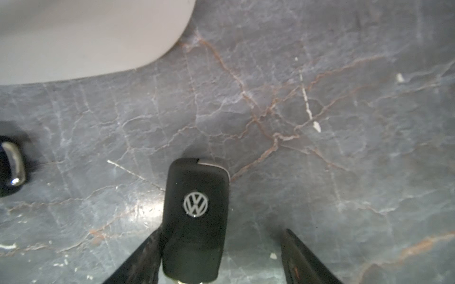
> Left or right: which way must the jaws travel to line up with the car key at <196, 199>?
Left!
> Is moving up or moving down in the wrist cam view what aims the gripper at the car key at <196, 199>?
I'd say up.
